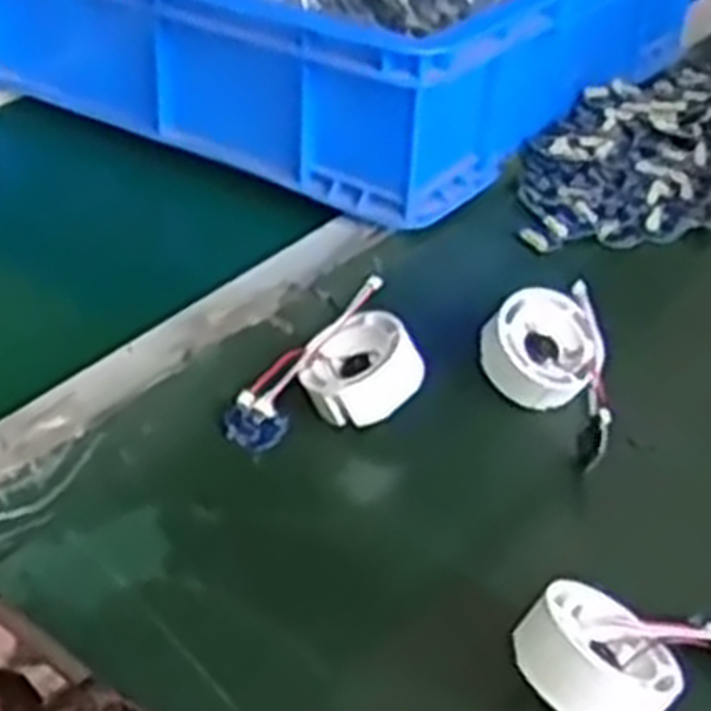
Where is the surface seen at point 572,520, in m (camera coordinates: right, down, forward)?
(0.096, 0.073, 0.581)

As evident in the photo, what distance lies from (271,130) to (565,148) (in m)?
0.199

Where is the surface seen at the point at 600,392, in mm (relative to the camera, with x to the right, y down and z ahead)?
(112, 16, 595)

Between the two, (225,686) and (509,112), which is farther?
(509,112)

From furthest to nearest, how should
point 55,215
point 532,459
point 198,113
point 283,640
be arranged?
point 55,215
point 198,113
point 532,459
point 283,640

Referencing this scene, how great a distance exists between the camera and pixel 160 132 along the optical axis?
2.696 feet

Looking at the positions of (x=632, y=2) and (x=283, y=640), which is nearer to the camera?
(x=283, y=640)

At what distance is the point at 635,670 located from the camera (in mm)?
467

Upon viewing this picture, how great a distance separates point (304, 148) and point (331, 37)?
86 mm

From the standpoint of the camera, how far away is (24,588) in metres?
0.494

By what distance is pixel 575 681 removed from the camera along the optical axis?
1.454 feet

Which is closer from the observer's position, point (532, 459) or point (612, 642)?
point (612, 642)

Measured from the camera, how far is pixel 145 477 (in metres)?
0.559

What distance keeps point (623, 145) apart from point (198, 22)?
290 millimetres

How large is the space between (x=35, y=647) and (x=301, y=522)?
13.6cm

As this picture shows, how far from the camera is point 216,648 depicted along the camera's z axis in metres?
0.479

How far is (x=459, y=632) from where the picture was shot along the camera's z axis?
49.4 centimetres

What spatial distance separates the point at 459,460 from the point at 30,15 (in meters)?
0.469

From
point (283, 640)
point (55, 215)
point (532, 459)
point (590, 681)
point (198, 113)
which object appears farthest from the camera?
point (55, 215)

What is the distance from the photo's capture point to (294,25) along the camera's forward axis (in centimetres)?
71.4

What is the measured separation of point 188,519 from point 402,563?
0.092 metres

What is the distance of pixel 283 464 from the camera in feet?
1.897

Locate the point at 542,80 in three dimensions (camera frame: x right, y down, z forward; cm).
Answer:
(12.3, -18.2, 83.8)
